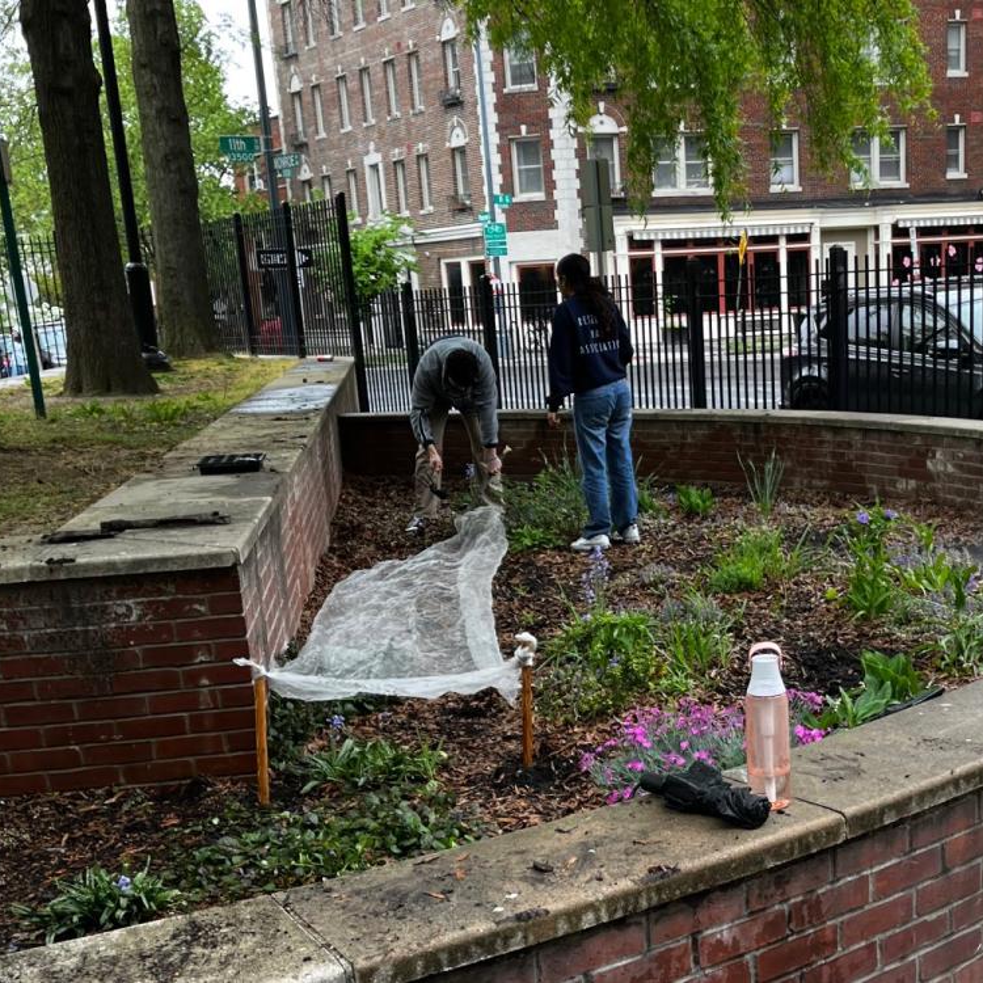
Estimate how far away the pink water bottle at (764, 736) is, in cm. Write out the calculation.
Endpoints: (773, 642), (773, 810)
True span ≈ 37.4 cm
Span in the image = 810 − 642 = 168 px
Focal length ≈ 1160 px
Distance = focal length × true span / span in the image = 1160 × 37.4 / 168 = 258.2 cm
